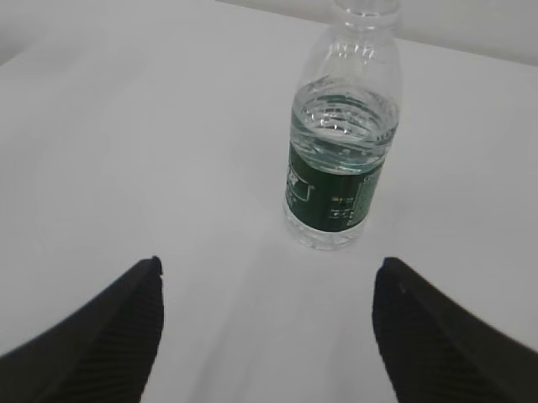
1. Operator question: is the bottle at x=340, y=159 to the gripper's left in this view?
No
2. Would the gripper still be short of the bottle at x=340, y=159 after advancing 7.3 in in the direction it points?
No
